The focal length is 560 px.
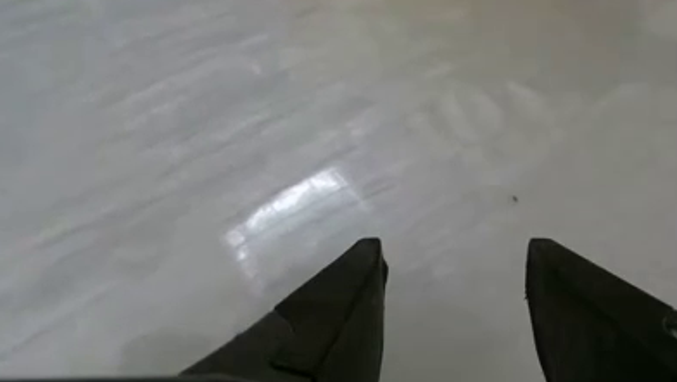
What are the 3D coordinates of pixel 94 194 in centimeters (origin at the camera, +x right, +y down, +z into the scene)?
(-6.4, 0.1, 15.7)

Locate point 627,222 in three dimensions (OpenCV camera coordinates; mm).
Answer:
(89, 10, 164)

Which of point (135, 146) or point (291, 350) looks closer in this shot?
point (291, 350)

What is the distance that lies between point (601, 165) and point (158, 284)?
0.134 m

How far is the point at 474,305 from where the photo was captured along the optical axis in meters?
0.156

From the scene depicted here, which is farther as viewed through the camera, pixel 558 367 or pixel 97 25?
pixel 97 25

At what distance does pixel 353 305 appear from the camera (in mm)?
78

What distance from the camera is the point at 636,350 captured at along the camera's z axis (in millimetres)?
62

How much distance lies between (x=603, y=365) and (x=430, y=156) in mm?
100

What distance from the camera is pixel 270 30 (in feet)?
0.557

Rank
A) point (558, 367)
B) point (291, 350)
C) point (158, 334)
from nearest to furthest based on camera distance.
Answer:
point (291, 350)
point (558, 367)
point (158, 334)

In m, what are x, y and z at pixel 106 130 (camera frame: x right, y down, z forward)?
(-0.063, -0.017, 0.161)

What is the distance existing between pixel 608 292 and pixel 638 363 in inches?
0.66

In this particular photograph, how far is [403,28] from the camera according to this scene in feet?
0.567

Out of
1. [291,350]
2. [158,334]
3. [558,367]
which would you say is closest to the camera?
[291,350]

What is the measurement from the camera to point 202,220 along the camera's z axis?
157 millimetres

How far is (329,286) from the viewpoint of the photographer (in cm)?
8.5

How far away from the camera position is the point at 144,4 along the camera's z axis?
0.169m

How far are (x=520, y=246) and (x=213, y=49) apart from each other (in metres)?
0.107

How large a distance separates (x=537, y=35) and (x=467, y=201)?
0.062m

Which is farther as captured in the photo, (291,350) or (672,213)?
(672,213)

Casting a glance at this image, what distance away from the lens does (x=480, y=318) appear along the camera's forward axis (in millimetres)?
155
